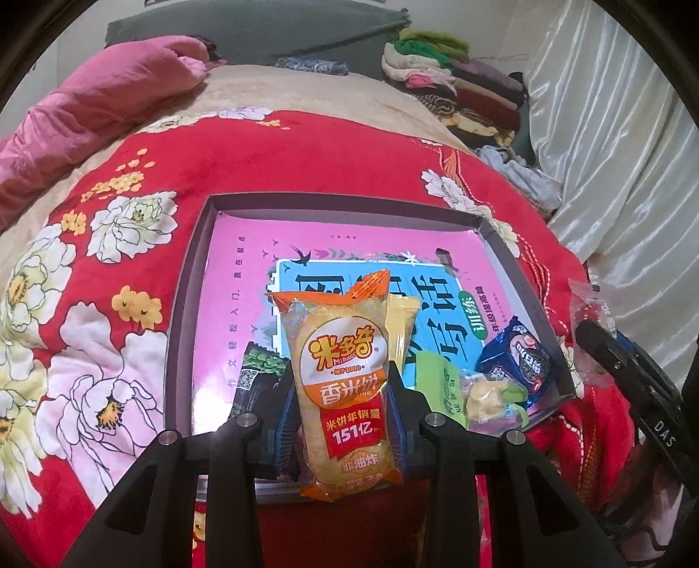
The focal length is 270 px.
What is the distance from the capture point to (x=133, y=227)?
179mm

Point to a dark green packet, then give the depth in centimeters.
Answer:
[255, 375], 13.4 centimeters

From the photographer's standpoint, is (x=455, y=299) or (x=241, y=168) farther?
(x=241, y=168)

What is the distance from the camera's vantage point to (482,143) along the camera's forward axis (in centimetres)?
127.8

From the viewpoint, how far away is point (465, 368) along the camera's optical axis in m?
0.191

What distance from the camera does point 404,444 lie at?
0.071 m

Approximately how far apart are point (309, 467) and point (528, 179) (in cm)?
152.4

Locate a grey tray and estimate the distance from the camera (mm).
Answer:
[183, 302], 151 mm

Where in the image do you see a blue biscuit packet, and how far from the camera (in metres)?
(519,360), 0.174 metres

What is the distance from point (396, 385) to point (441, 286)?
16.2 centimetres

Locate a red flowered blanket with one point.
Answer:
[109, 244]

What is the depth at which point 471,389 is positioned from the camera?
0.159 metres

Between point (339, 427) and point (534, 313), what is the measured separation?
0.769 feet

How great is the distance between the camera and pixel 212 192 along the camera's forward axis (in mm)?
248

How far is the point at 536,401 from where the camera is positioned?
0.169m

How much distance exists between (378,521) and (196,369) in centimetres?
14.3

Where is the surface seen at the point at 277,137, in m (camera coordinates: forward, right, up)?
(0.359, -0.105, 0.253)

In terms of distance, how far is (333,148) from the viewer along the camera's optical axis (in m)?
0.369

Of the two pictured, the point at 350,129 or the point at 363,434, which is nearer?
the point at 363,434

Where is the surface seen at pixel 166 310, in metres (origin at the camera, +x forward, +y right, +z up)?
(0.158, -0.123, -0.008)

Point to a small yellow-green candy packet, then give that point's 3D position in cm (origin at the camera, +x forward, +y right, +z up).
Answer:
(489, 397), at (14.8, 9.4, -6.3)

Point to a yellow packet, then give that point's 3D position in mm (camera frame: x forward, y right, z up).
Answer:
(401, 323), at (167, 36, -15)

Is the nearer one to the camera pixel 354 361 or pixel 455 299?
pixel 354 361
